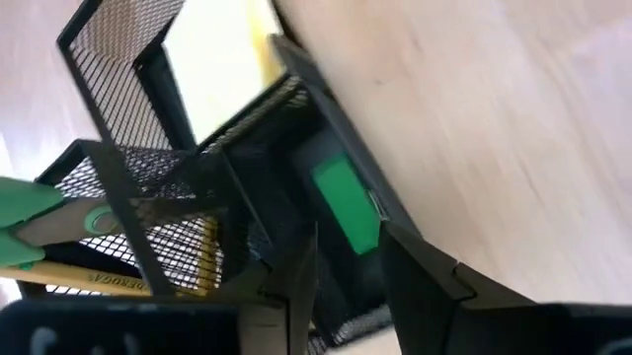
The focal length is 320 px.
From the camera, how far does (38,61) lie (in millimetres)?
262

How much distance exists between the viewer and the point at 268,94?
4.94 inches

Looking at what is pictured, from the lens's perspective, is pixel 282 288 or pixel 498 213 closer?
pixel 282 288

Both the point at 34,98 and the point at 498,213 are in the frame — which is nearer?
the point at 498,213

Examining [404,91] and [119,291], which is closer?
[119,291]

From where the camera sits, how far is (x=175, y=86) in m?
0.20

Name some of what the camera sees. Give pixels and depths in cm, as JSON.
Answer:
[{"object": "small green block", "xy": [346, 206], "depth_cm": 15.5}]

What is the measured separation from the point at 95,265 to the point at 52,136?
0.690 feet

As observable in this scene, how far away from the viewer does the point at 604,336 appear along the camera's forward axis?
35mm

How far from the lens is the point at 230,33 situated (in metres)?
0.16

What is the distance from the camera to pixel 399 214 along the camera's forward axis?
14.3 cm

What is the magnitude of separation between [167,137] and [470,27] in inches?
7.05

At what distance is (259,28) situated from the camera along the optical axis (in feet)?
0.48

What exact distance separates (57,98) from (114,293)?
0.23m

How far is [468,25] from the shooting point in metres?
0.14

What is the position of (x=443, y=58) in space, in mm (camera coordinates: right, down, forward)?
(57, -56, 146)

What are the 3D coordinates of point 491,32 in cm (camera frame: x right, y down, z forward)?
(7.6, -6.6, 13.9)

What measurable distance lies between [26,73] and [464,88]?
341 millimetres
